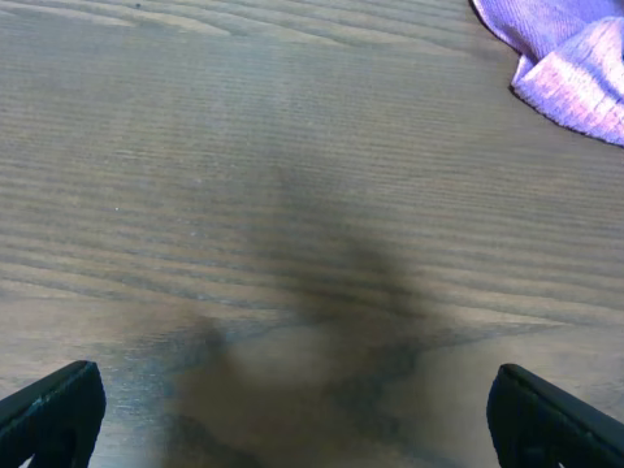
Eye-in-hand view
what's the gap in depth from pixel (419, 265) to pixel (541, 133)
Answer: About 5.1 cm
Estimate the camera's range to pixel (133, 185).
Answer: About 20.6 cm
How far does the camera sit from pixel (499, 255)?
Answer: About 21.2 cm
